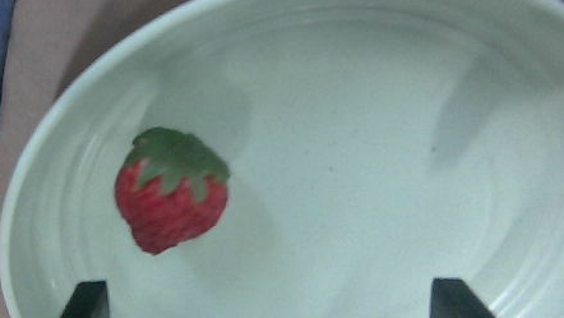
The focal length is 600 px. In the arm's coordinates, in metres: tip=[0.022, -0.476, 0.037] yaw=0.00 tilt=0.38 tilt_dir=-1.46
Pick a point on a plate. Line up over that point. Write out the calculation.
Plate: pixel (382, 167)
Going straight down, the gripper lands at: (258, 213)
Error right in the picture ≈ 0.038 m
Error up in the picture ≈ 0.015 m
Picture right, in the arm's axes = (cos(yaw), sin(yaw)) = (cos(0.00), sin(0.00)) = (1.000, 0.000)
Picture up, in the arm's axes = (-sin(yaw), cos(yaw)) = (0.000, 1.000)
Move = error right · picture right + error up · picture up = 0.038 · (1.000, 0.000) + 0.015 · (0.000, 1.000) = (0.038, 0.015) m
Target = tip + move = (0.022, -0.476) + (0.038, 0.015) = (0.060, -0.461) m
Length of the move = √(0.038² + 0.015²) = 0.041 m
Lined up to begin with (within 0.02 m)? 0.041 ≥ 0.02, so no
